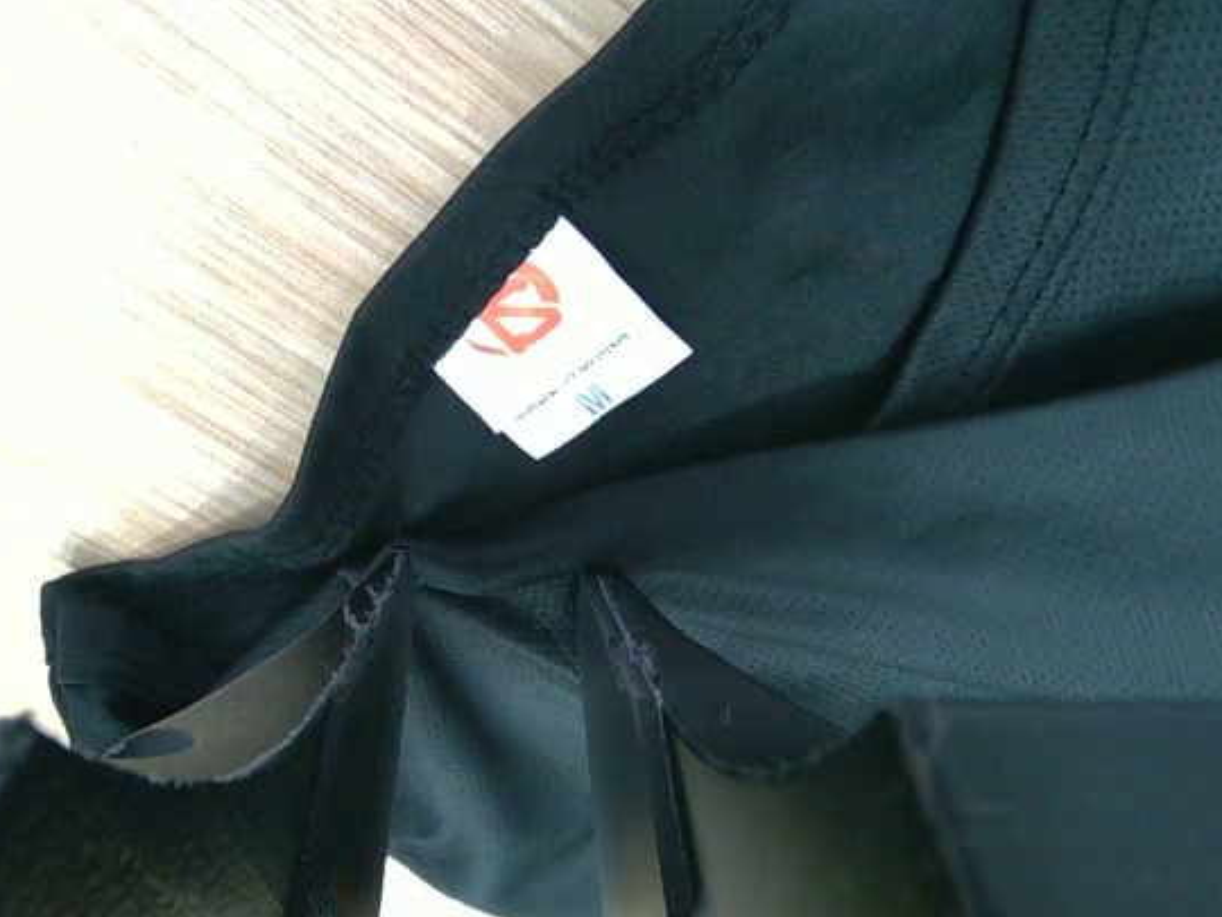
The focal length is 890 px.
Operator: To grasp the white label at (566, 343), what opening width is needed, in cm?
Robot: 2.9 centimeters.
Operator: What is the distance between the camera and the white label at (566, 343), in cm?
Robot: 12.8 centimeters.
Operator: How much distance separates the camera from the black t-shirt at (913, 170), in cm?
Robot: 11.3 centimeters.
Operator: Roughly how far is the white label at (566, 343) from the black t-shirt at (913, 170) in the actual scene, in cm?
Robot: 5.0 centimeters.
